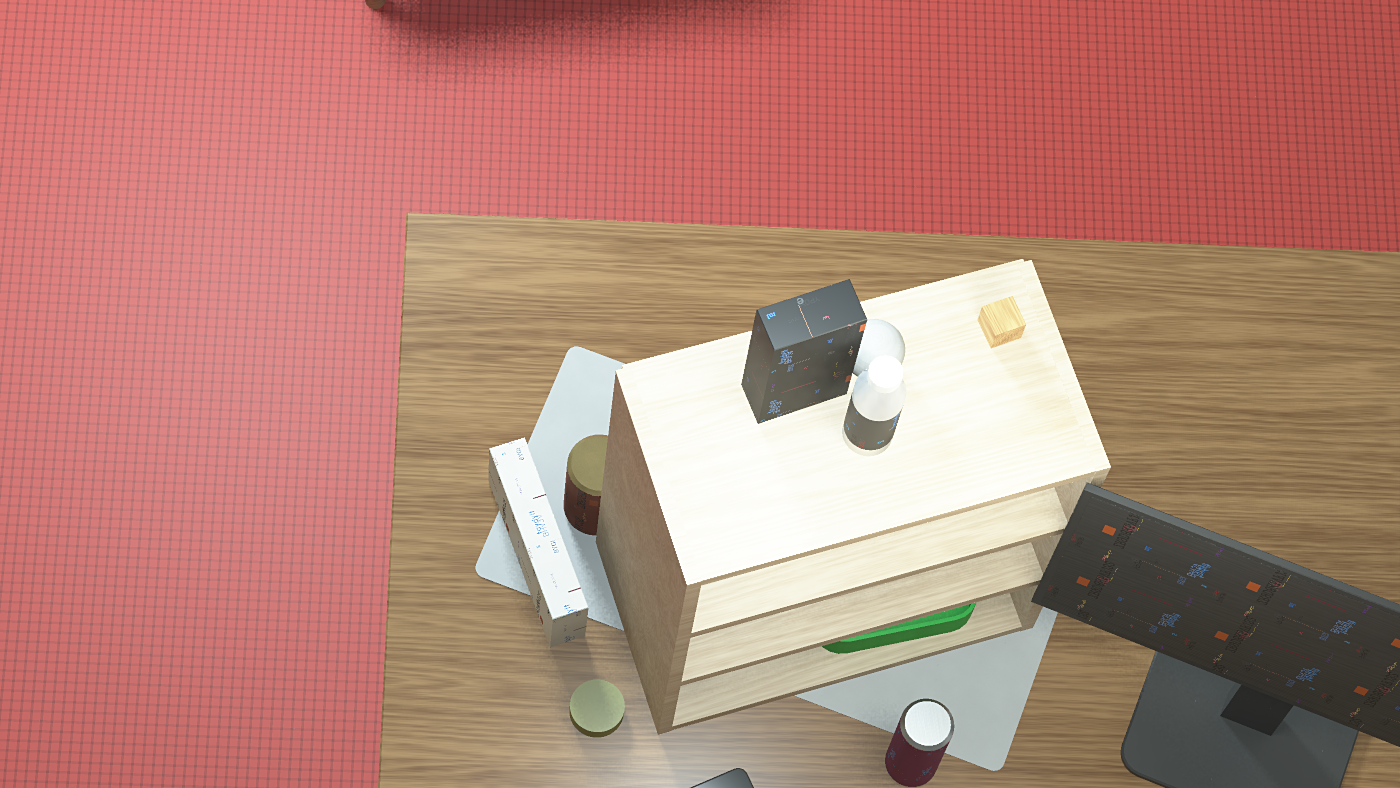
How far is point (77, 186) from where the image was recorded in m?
4.717

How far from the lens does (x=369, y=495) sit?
457.5 centimetres

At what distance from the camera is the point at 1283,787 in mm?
3515

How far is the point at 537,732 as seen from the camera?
349.4cm

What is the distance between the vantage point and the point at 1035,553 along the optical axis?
11.256 ft

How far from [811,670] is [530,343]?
461 mm

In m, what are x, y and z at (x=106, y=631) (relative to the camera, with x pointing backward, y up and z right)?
(-4.480, -0.305, -0.762)

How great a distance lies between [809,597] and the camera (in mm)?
3243

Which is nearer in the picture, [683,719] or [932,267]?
[683,719]

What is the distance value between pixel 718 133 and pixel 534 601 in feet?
4.636

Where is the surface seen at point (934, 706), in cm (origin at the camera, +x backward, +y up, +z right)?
(-339.1, -30.4, 22.8)

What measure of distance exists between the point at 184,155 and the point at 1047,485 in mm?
1936

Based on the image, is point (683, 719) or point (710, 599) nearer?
point (710, 599)

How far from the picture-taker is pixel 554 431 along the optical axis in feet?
11.873

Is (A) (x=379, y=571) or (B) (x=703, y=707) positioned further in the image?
(A) (x=379, y=571)

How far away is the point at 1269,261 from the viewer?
3752mm

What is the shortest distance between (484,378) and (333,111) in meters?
1.239
